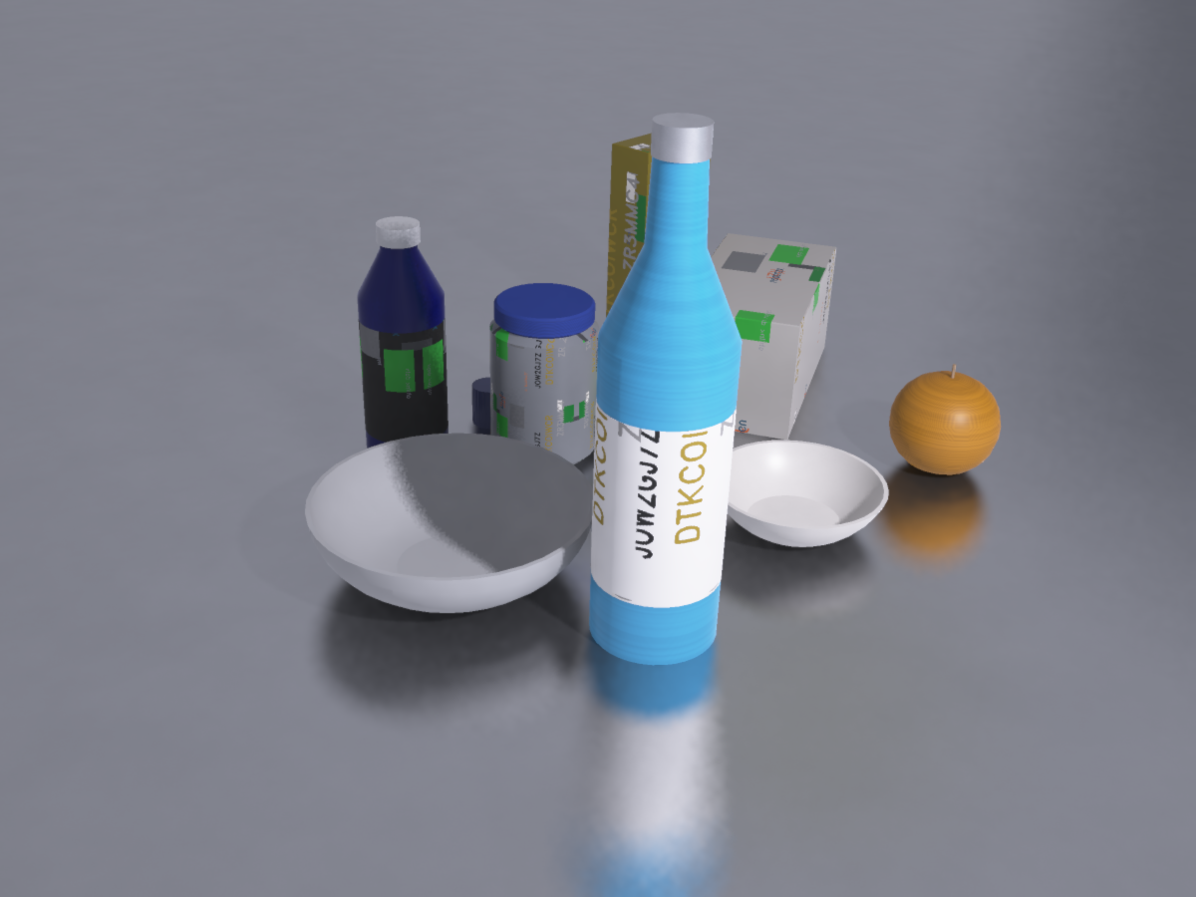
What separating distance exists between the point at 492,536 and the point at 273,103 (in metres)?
1.238

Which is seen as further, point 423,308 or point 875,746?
point 423,308

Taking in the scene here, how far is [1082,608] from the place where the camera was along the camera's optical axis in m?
0.796

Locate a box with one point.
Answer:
(775, 324)

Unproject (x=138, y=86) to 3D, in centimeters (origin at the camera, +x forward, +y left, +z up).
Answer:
(193.7, 69.3, 54.6)

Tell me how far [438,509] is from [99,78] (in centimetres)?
143.4

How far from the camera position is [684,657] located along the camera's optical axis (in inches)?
28.98

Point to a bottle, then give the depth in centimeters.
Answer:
(402, 339), 88.9 centimeters

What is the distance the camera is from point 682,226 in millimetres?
635

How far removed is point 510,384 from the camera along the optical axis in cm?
89.8

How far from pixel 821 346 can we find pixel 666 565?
46.7cm

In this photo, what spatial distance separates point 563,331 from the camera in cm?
87.9

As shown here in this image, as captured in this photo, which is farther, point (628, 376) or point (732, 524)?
point (732, 524)

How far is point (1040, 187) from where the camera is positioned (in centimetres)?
160.1

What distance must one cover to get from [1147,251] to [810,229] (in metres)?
0.364

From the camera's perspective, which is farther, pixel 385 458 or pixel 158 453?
pixel 158 453

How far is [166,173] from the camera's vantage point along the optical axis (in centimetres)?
154.6

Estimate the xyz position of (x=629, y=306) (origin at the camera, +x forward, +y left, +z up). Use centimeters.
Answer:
(65.4, -1.6, 7.2)

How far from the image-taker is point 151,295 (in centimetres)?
120.4
